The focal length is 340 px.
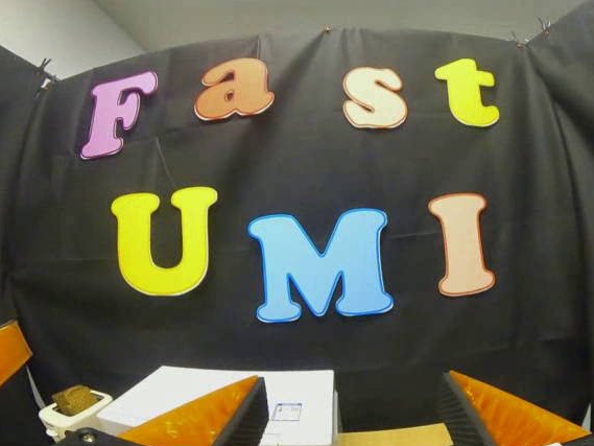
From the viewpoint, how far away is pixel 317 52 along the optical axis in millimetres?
892

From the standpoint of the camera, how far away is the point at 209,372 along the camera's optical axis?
636 mm

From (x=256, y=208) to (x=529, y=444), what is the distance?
0.782m

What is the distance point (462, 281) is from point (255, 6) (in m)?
2.318

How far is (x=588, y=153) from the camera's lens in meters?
0.635

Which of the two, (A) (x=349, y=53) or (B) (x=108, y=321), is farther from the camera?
(A) (x=349, y=53)

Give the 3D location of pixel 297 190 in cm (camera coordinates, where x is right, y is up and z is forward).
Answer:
(-0.1, 9.0, 81.5)

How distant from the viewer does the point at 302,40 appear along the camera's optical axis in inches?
35.79

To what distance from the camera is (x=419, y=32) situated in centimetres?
90.1

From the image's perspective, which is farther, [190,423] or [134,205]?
[134,205]

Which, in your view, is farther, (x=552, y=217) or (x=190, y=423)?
(x=552, y=217)

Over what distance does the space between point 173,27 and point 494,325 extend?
2723 millimetres

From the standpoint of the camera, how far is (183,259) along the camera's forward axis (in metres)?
0.809

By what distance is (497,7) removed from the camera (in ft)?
5.051

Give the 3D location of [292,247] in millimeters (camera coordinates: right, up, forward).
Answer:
(-10, -64, 793)

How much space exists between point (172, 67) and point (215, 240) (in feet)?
2.122

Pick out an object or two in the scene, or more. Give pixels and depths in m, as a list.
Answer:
- microwave oven (298, 442): 0.368 m

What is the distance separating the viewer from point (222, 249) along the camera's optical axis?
80.7cm
